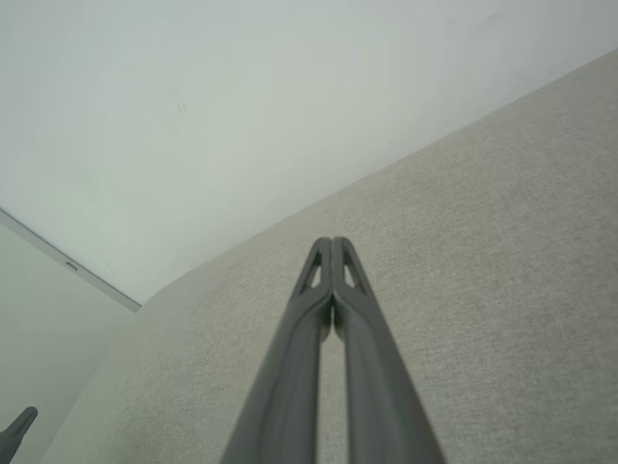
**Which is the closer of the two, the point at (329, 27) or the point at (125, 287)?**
The point at (329, 27)

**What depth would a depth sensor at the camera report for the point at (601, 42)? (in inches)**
17.3 in

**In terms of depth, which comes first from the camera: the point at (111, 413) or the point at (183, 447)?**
The point at (183, 447)

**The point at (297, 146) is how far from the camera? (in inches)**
25.8 in

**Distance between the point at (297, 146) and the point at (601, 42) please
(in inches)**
21.1 in

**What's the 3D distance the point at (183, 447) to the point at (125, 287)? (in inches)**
37.3 in

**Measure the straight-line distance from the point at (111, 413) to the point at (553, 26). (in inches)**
33.8 in

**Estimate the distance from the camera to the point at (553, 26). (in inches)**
17.5 in

